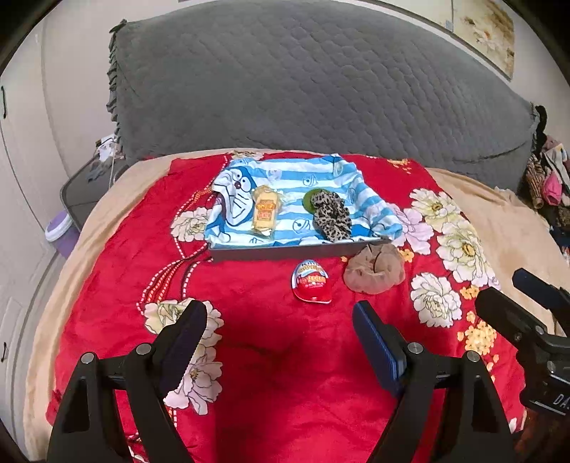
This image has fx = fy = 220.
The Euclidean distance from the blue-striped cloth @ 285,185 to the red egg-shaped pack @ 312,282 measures 28.0 cm.
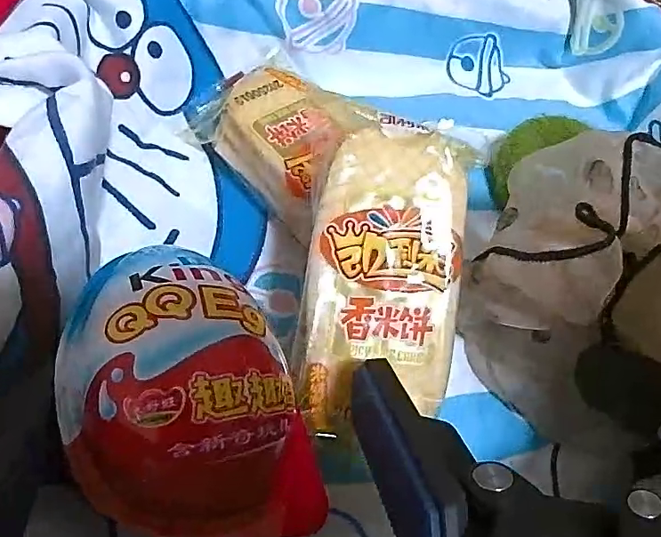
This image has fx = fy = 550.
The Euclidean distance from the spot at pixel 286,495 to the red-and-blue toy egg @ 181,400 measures 2.9 cm.
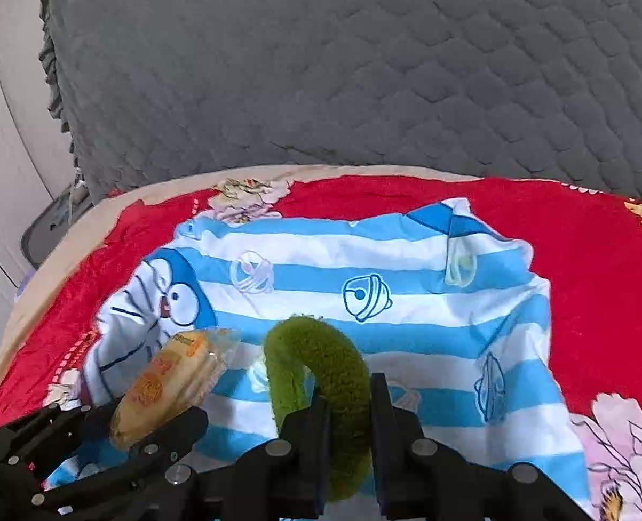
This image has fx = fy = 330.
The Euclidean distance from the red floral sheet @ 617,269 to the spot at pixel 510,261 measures 14.6 cm.
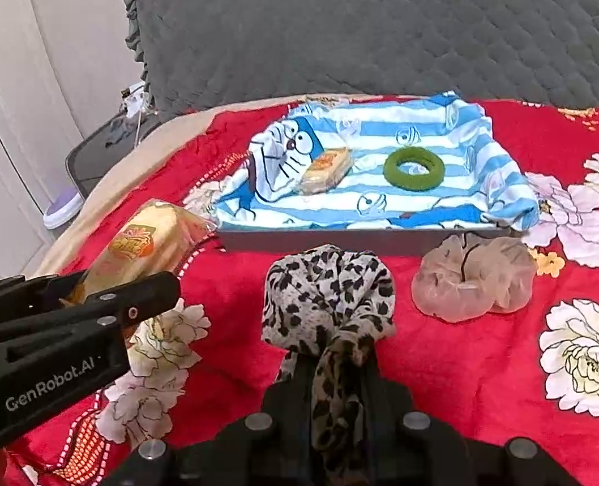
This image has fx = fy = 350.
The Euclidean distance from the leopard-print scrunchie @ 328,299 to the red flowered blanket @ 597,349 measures 24.0 cm.
